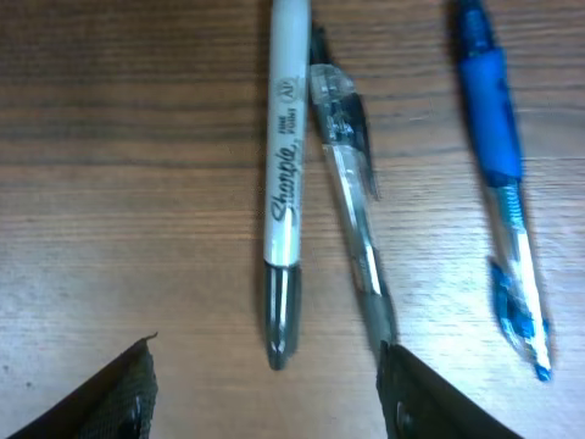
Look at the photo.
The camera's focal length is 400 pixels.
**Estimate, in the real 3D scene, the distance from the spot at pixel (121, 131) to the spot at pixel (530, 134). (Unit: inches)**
Approximately 5.3 in.

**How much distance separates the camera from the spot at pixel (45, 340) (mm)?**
171 mm, roughly.

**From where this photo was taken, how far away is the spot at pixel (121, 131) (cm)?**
Its depth is about 13.3 cm.

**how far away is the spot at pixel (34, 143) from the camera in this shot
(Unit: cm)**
Close to 13.6 cm.

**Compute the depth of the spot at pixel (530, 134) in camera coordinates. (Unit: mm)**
Roughly 131 mm.

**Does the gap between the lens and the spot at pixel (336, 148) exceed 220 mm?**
no

